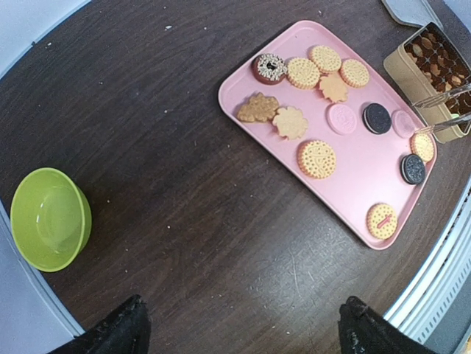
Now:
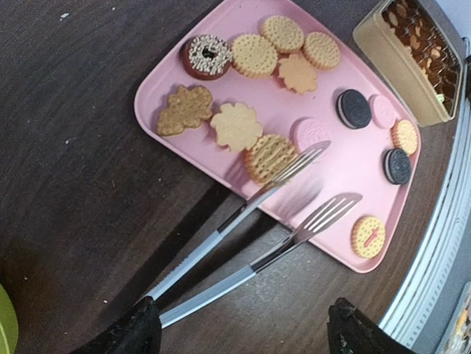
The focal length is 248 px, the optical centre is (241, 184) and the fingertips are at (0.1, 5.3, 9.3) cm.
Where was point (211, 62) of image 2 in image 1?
[272, 72]
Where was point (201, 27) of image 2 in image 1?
[267, 49]
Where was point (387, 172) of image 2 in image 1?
[403, 172]
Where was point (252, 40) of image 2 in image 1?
[302, 62]
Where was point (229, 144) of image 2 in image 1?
[287, 135]
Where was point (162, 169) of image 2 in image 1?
[231, 139]
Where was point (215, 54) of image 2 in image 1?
[275, 67]
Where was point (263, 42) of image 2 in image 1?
[310, 64]
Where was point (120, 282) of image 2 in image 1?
[184, 214]
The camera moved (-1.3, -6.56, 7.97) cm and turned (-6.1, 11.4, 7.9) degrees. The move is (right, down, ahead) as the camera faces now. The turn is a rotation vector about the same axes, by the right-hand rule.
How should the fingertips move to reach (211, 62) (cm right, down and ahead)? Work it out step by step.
Same point in image 1: (272, 72)
Lens distortion: large, but it has little effect on this depth
Without the rotation = (272, 72) rotated by (6.1, -11.4, -7.9) degrees = (204, 38)
Shift in y = 38 − 62 = -24 px
Pixels from centre = 38 − 184 = -146 px
Depth = (focal length × move down − pixels from centre × move ahead) / shift = (248 × (-6.56) − (-146) × 7.97) / (-24) = (-1626.88 − (-1163.62)) / (-24) = -463.26 / (-24) = 19.3 cm
Right of the camera ≈ -2.6 cm
Down from the camera ≈ -10.3 cm
From the fingertips = (right, down, depth) − fingertips = (-2.6, -10.3, 19.3) − (0.1, 5.3, 9.3) = (-2.7, -15.6, 10.0) cm
Would closing now pinch that exact spot? no
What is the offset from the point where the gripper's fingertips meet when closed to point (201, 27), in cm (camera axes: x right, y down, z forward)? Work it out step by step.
Same point in image 1: (267, 49)
Lens distortion: too large to triangulate
Depth ≈ 20.4 cm
Right of the camera ≈ -3.9 cm
Down from the camera ≈ -15.0 cm
From the fingertips = (right, down, depth) − fingertips = (-3.9, -15.0, 20.4) − (0.1, 5.3, 9.3) = (-4.0, -20.3, 11.1) cm
Would closing now pinch that exact spot? no
